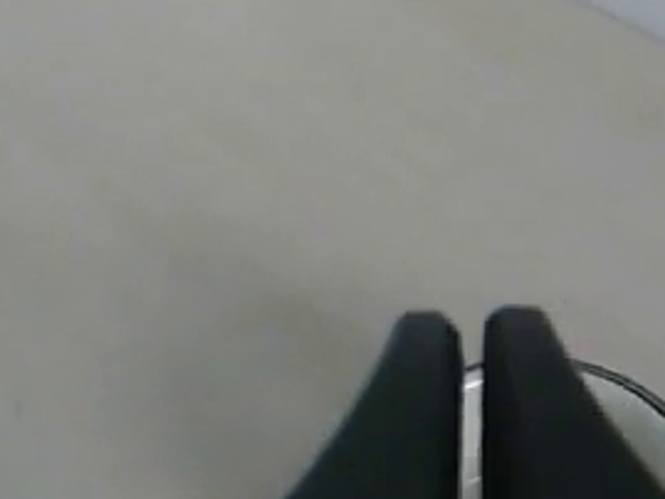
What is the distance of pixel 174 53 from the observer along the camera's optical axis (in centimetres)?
89.8

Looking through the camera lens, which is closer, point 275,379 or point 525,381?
point 525,381

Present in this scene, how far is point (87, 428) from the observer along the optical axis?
63.1 cm

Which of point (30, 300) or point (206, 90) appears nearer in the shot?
point (30, 300)

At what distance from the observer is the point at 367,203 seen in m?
0.75

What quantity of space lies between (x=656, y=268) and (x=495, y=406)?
2.015 ft

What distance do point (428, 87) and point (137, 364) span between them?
30.1cm

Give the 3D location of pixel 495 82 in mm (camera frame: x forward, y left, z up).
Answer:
(846, -114, 116)

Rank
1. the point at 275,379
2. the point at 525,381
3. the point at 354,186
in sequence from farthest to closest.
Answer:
the point at 354,186
the point at 275,379
the point at 525,381

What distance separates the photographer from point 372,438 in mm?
94

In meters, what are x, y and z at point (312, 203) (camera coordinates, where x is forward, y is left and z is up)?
(0.753, 0.012, 0.028)

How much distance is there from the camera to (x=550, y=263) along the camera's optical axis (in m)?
0.70

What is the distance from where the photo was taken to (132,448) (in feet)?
2.03

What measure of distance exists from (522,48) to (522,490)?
82.0 cm

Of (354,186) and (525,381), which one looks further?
(354,186)

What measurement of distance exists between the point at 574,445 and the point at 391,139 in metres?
0.71

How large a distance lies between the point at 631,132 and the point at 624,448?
2.401ft

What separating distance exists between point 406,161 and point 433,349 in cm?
67.7

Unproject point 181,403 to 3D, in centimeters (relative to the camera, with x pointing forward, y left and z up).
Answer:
(63.8, 7.3, -7.5)

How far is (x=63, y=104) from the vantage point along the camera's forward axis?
2.790 feet

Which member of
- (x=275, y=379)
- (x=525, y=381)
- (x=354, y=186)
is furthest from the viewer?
(x=354, y=186)

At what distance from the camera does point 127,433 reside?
0.63 meters

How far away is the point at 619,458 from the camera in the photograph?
0.09 metres
